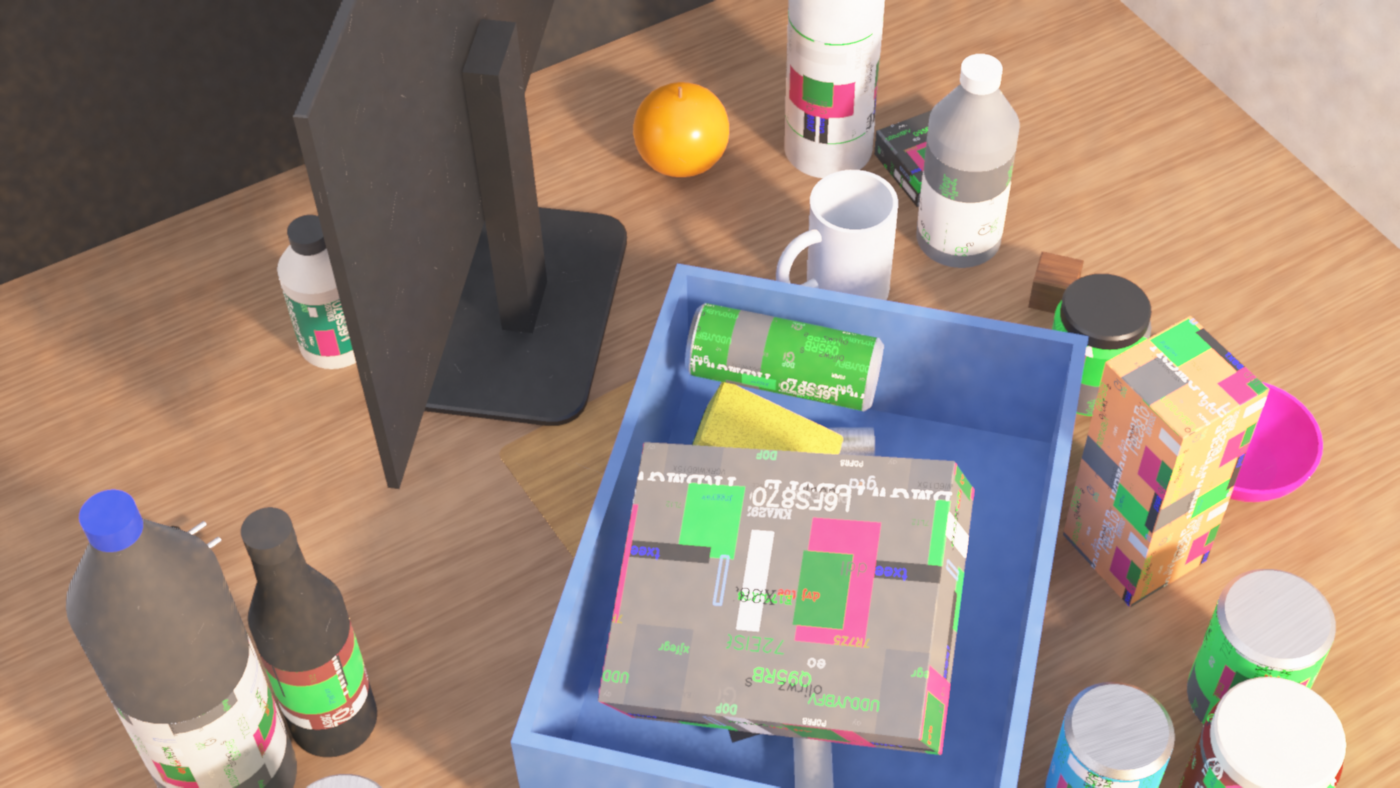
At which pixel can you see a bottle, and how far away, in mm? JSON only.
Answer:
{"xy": [968, 168], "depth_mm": 1426}

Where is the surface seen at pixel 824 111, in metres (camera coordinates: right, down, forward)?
(0.102, -0.231, 1.521)

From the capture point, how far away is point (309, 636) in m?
1.14

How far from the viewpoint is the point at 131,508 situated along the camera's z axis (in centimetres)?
100.0

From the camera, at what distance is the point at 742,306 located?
136.4 centimetres

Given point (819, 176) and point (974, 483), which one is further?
point (819, 176)

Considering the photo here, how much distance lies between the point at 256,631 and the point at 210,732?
0.07 m

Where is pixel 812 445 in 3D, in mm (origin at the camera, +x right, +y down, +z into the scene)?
(80, 37, 1324)

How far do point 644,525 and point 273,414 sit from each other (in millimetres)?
385

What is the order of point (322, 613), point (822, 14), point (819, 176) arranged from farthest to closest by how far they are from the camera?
1. point (819, 176)
2. point (822, 14)
3. point (322, 613)

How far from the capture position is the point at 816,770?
1.21 m

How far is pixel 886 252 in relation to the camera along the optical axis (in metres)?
1.44

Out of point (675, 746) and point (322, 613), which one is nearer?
point (322, 613)

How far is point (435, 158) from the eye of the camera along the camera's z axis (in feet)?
4.00

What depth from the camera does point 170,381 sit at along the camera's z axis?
1.45 metres

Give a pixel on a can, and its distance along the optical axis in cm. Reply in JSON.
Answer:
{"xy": [784, 356], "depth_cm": 129.2}

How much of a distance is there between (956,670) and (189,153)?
2.476 feet

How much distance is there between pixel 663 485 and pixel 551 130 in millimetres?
525

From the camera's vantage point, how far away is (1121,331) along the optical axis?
1348 millimetres
